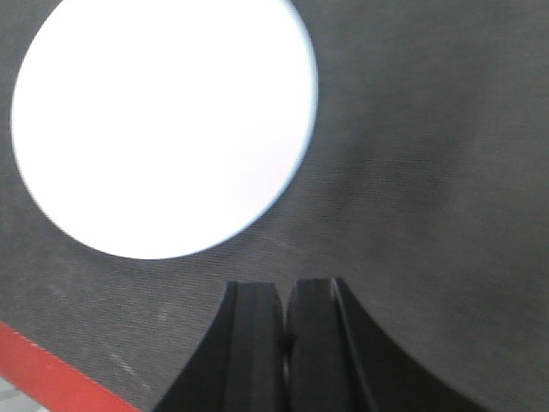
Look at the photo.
[request] How far is the point at x=265, y=326 from me, looking through this camera, in millimetres?
[reply] 92 mm
[request] So how far away from us is the point at x=194, y=211 in this picture, in millimetres?
[reply] 256 mm
[request] Can you tell me which is farther away, the point at x=274, y=315 or the point at x=298, y=39?
[reply] the point at x=298, y=39
[request] The point at x=537, y=344 and the point at x=274, y=315: distance, in millimetres?
[reply] 181 mm
